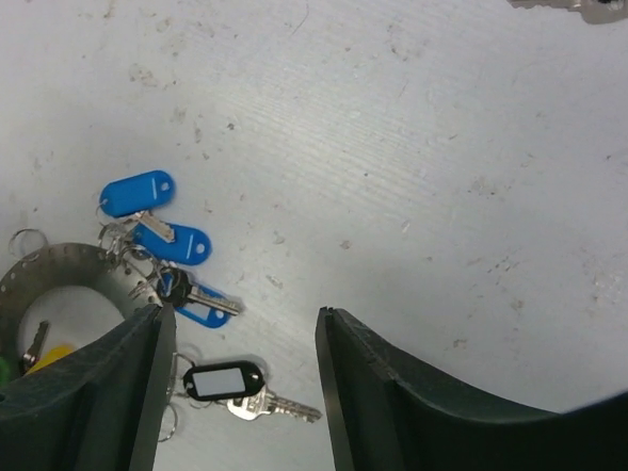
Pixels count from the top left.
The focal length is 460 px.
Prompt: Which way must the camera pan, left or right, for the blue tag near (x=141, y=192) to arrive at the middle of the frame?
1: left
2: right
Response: 1: left

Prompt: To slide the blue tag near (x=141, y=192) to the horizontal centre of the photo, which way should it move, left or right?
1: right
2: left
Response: 1: right

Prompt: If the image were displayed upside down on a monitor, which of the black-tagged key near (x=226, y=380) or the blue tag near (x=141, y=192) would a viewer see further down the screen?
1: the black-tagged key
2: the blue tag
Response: 2: the blue tag

